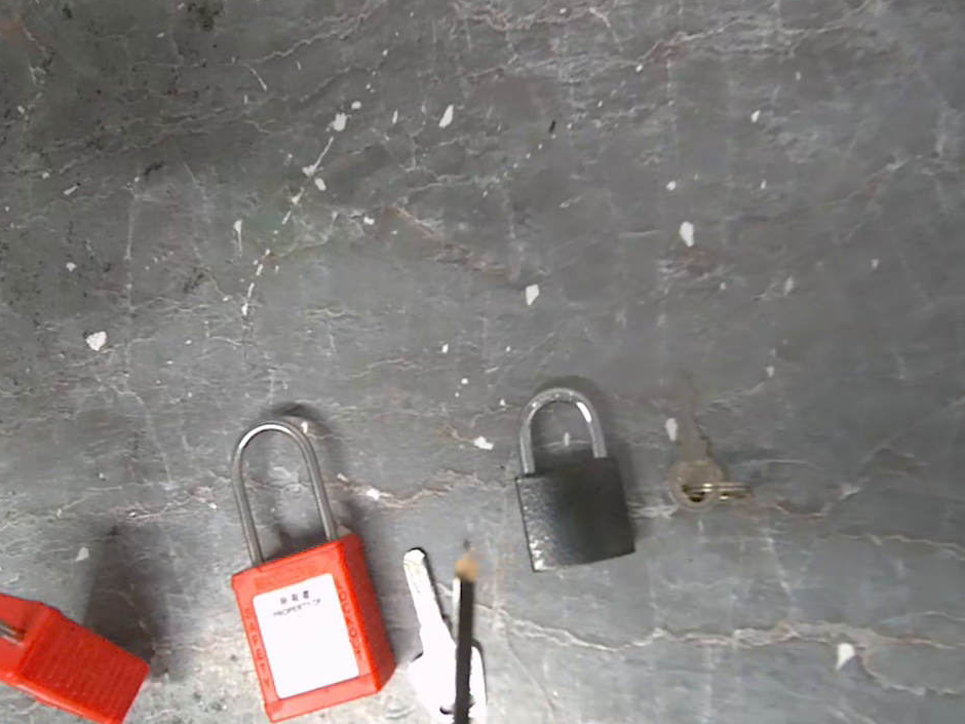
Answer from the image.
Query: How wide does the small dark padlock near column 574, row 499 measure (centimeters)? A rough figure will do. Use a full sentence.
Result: Edge to edge, the small dark padlock near column 574, row 499 spans 3 centimeters.
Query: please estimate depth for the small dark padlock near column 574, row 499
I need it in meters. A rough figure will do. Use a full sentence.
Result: The small dark padlock near column 574, row 499 lies at roughly 0.21 meters from the camera.
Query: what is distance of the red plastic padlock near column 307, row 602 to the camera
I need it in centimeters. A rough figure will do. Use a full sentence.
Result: The red plastic padlock near column 307, row 602 lies at roughly 21 centimeters from the camera.
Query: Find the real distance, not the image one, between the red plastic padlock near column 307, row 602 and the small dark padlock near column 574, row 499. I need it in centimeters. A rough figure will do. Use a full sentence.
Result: From the red plastic padlock near column 307, row 602 to the small dark padlock near column 574, row 499 it is 9 centimeters.
